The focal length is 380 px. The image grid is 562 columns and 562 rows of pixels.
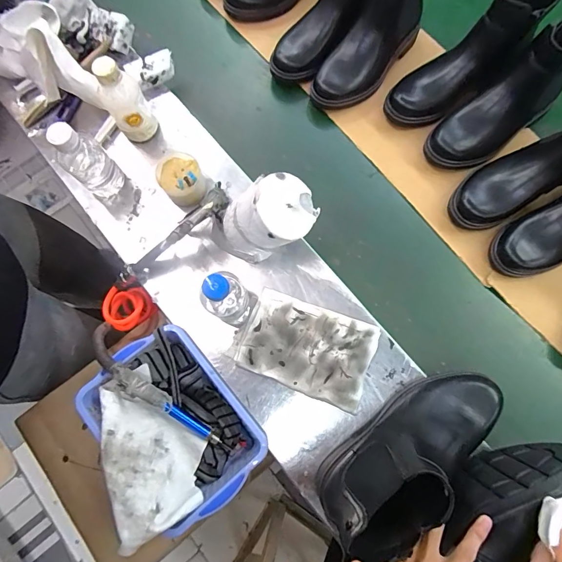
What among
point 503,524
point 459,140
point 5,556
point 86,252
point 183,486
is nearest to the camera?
point 503,524

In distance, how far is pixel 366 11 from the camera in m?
0.609

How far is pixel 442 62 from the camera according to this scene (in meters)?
0.607

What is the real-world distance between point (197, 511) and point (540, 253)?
1.891 feet

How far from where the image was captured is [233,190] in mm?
600

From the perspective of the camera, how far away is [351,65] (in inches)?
23.83

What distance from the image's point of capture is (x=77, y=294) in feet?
2.757

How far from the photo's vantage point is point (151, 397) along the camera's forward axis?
19.81 inches

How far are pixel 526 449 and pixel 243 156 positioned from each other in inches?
23.43

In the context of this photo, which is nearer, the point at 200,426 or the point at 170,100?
the point at 200,426

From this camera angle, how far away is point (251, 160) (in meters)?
0.658

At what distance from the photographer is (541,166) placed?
539mm

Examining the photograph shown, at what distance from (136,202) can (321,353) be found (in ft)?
1.207

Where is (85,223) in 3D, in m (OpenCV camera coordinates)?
(-0.779, -0.230, 1.519)

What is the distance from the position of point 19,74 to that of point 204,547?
126.9cm

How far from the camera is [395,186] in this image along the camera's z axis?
2.053ft

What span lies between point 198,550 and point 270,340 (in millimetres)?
983

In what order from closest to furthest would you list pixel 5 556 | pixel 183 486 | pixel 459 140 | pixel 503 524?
pixel 503 524, pixel 183 486, pixel 459 140, pixel 5 556

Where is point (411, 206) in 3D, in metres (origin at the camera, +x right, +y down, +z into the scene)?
(0.211, -0.121, 0.618)

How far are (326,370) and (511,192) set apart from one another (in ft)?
1.221

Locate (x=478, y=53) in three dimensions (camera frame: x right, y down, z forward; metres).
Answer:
(0.296, -0.341, 0.570)

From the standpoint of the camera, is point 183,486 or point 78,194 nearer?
point 183,486

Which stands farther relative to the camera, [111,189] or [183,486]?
[111,189]
